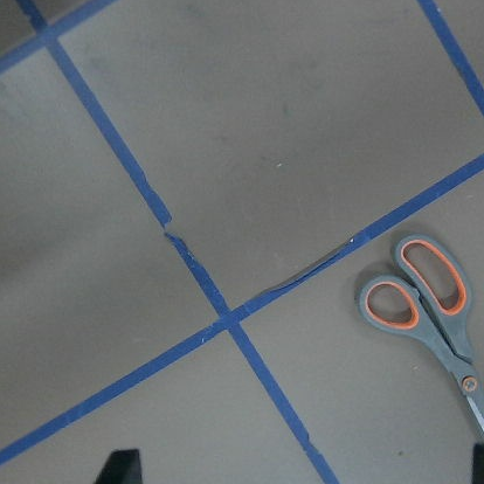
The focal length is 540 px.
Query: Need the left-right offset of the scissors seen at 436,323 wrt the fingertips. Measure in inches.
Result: right 4.5
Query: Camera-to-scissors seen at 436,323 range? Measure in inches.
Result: 15.8
